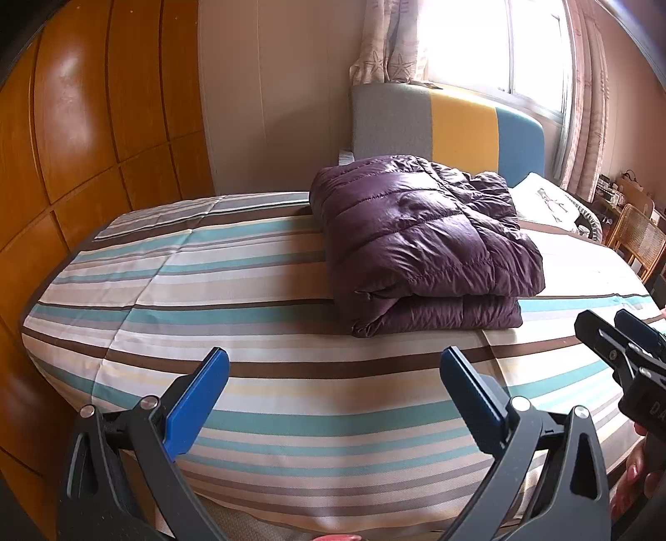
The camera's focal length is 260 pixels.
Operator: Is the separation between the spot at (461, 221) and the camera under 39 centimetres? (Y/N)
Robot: Y
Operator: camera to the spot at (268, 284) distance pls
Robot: Somewhere near 31.9 centimetres.
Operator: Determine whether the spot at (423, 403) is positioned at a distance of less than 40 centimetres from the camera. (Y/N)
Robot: Y
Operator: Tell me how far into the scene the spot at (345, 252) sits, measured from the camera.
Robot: Around 25.0 centimetres.
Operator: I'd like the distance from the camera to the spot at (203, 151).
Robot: 146.5 centimetres, roughly.
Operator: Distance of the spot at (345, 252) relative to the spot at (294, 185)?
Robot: About 145.5 centimetres.
